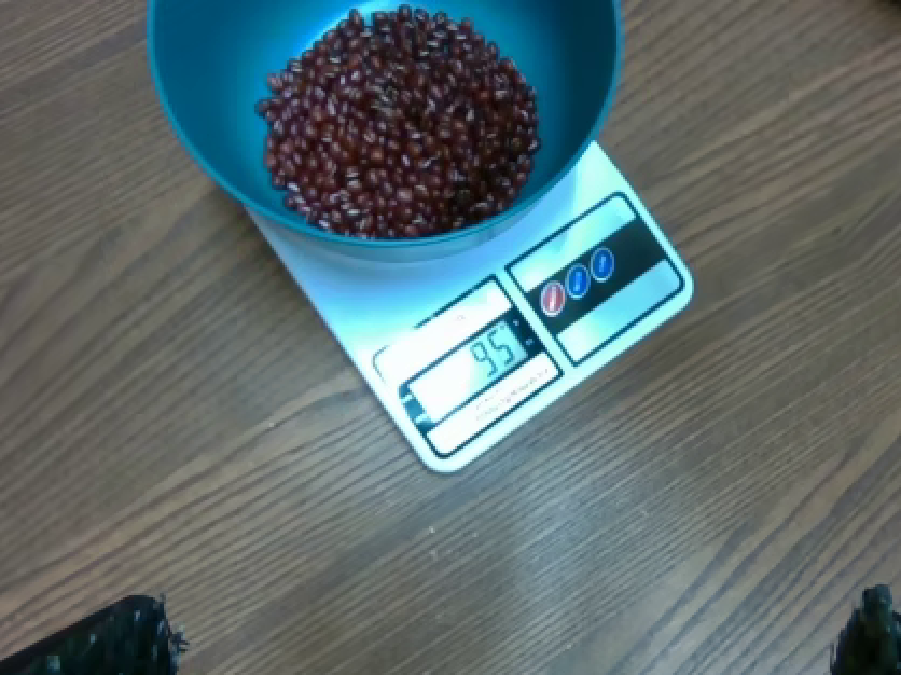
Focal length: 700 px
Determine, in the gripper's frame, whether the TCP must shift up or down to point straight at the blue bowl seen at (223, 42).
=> up
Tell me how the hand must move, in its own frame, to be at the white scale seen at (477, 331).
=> left by 1.7 cm, then down by 4.2 cm, then forward by 22.4 cm
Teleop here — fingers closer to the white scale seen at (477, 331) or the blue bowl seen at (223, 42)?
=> white scale
